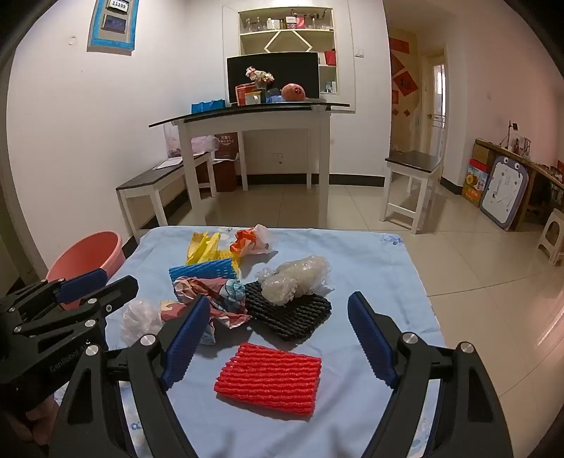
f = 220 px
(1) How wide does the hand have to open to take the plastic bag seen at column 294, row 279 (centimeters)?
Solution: roughly 4.2 centimeters
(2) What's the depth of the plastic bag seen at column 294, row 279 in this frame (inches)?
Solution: I'd say 9.4 inches.
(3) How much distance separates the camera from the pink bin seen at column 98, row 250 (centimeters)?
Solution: It's 40.2 centimeters away.
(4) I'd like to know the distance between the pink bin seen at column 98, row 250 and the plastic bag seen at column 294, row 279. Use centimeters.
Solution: I'd say 49.8 centimeters.
